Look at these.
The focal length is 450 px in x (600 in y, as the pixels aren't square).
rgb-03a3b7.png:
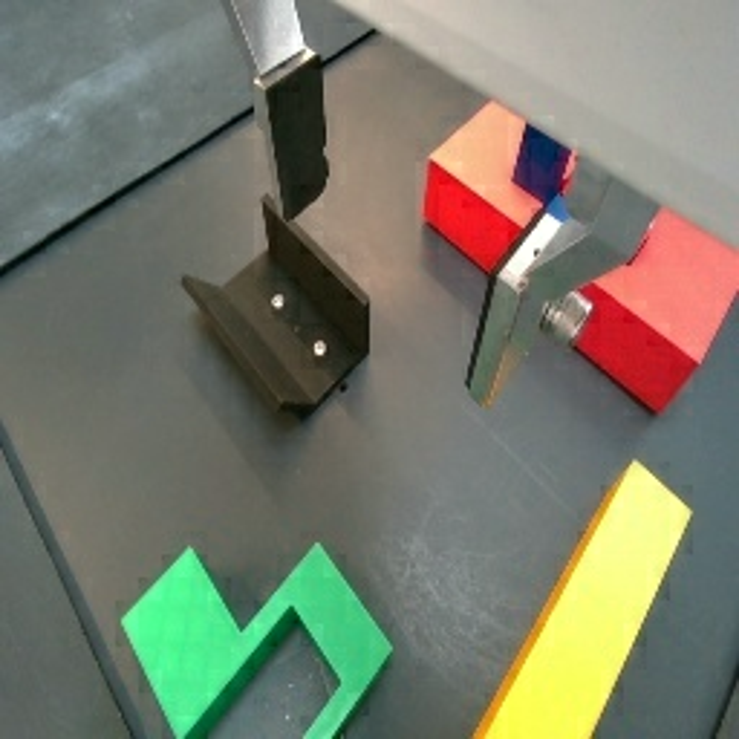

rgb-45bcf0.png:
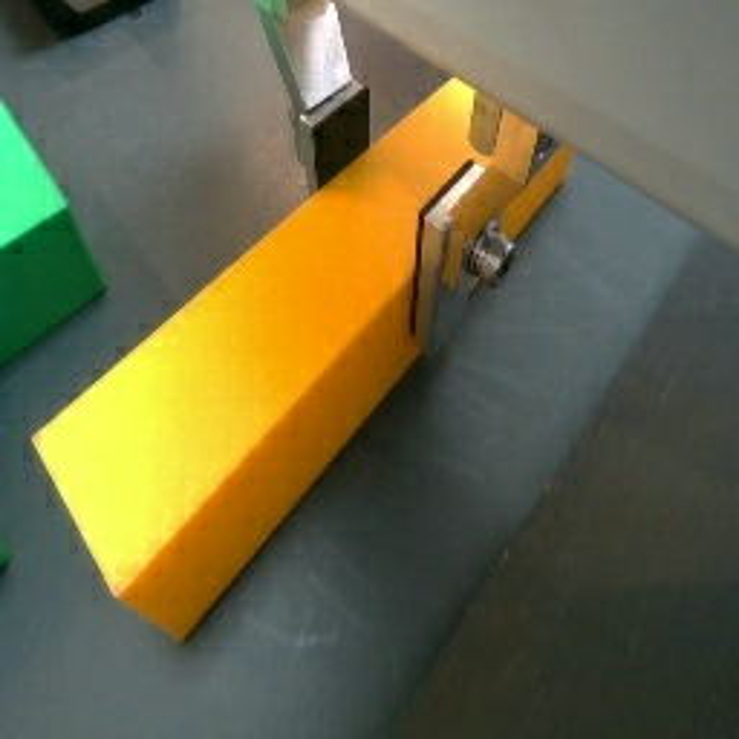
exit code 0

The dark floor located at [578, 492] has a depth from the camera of twelve centimetres.
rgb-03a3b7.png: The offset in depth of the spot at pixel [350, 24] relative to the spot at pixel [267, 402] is twenty-two centimetres.
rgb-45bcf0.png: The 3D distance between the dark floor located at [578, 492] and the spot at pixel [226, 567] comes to nine centimetres.
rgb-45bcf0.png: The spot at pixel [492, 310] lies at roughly seventeen centimetres from the camera.
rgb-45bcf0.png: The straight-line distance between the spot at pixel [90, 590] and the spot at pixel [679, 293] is twenty centimetres.
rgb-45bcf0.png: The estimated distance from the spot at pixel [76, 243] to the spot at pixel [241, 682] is twelve centimetres.
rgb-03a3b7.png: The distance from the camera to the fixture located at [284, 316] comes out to thirty-seven centimetres.
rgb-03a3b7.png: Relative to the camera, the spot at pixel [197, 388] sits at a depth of thirty-four centimetres.
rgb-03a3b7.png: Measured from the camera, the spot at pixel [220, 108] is forty-eight centimetres away.
